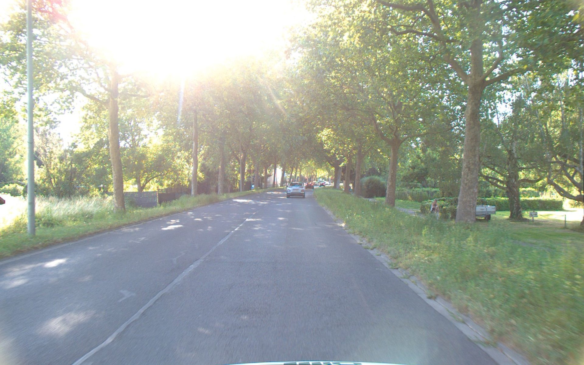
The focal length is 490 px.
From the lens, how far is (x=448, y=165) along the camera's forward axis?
39169mm

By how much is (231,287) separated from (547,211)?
4152 centimetres

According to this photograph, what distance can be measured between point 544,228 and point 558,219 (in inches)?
342

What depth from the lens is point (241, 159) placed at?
67205 mm

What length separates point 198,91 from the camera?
2392 centimetres

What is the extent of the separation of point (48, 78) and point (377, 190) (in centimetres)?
6221

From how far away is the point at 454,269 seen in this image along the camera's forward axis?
7.28 metres

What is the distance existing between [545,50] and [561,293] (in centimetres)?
800

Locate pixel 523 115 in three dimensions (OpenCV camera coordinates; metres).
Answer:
(11.82, -3.17, 25.56)

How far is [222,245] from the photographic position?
1221cm

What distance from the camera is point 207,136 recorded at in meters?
46.5

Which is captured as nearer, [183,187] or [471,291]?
[471,291]

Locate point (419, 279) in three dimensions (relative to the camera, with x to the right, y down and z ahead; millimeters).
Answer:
(1972, 1526, 7886)

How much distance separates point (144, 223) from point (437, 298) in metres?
13.5

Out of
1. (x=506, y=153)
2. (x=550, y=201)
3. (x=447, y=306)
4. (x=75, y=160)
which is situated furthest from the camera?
(x=75, y=160)

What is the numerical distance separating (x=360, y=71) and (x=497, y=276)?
17.9 metres

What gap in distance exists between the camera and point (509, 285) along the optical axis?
597 cm

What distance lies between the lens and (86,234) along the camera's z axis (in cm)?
1355

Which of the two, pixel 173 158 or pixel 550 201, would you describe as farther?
pixel 173 158

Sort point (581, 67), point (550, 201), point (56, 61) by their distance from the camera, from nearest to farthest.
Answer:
point (581, 67) < point (56, 61) < point (550, 201)

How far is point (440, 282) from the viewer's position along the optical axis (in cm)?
699

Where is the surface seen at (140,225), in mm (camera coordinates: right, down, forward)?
(-5482, 1545, 17280)

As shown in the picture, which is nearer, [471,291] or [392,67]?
[471,291]
